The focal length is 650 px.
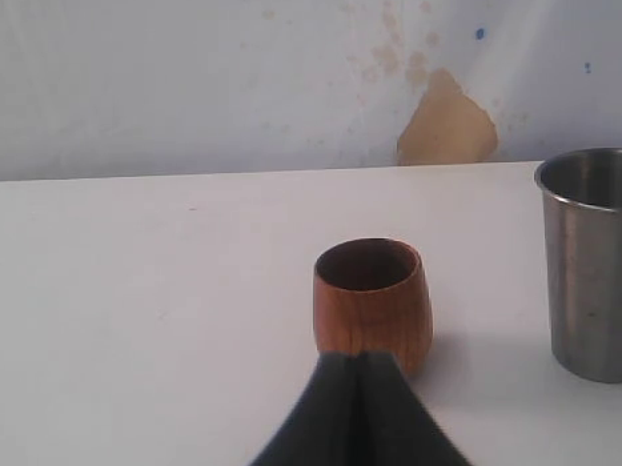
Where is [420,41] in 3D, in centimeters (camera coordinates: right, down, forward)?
(12.1, -21.1, 71.5)

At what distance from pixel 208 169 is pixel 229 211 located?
15.1 cm

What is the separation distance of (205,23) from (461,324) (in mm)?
470

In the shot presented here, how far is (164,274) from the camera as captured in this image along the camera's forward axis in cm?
58.8

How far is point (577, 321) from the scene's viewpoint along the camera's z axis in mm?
381

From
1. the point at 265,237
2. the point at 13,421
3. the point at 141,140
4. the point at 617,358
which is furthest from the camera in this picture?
the point at 141,140

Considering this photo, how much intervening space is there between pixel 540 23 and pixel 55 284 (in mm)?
547

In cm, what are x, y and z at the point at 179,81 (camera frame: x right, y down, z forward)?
(-15.6, -17.9, 78.3)

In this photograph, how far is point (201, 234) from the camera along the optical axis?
2.150 ft

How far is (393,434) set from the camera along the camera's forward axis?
8.6 centimetres

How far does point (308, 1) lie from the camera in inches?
28.11

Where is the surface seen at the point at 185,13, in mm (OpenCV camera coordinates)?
(-140, -247, 743)

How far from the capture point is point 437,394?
0.402 metres

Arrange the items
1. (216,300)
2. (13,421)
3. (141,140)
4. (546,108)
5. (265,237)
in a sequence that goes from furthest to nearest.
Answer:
(141,140) → (546,108) → (265,237) → (216,300) → (13,421)

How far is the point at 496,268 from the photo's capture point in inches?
20.87

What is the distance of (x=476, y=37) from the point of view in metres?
0.703

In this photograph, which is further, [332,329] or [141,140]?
[141,140]

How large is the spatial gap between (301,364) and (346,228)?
21.1 cm

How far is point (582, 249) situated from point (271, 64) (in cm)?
49.1

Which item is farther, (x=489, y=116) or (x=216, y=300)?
(x=489, y=116)

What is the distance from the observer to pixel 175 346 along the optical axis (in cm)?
48.4

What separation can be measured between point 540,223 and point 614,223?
269 mm

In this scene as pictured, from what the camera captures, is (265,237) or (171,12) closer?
(265,237)
